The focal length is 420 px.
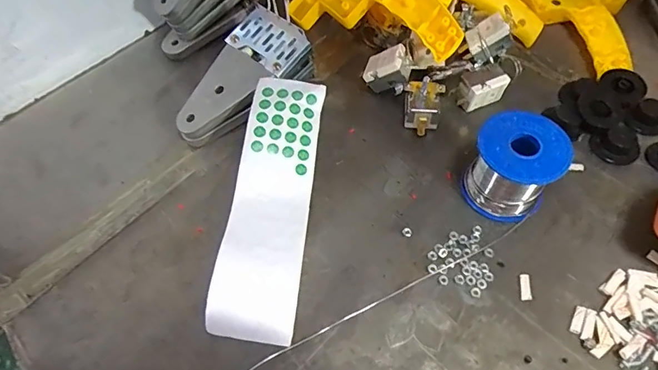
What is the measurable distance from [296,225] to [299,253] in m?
0.022

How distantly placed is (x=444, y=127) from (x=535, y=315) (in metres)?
0.174

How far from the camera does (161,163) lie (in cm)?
37.8

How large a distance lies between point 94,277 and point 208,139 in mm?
145

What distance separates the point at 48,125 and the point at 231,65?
200mm

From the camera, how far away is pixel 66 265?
0.329 m

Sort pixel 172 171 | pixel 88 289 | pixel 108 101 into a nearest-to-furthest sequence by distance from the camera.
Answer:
1. pixel 88 289
2. pixel 172 171
3. pixel 108 101

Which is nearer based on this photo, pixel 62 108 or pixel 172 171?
pixel 172 171

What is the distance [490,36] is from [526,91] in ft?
0.204

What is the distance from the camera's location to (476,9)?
42.5cm

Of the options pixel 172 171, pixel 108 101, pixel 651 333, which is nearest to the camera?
pixel 651 333

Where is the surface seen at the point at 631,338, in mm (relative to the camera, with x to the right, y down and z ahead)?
(201, 102, 281)

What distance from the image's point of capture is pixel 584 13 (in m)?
0.438

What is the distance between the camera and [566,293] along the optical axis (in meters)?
0.302

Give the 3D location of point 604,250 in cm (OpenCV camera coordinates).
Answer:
(20.7, 5.0, 31.8)

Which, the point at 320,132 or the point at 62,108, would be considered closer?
the point at 320,132

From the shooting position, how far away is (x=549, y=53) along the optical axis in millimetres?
429

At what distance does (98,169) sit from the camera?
373mm

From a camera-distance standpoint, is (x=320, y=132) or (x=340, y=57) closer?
(x=320, y=132)

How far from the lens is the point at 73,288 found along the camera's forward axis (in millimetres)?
322

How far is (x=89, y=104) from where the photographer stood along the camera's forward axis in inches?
16.77

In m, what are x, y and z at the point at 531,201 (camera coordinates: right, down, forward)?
(0.161, 0.013, 0.335)

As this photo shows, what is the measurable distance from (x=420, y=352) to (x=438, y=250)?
0.249 feet
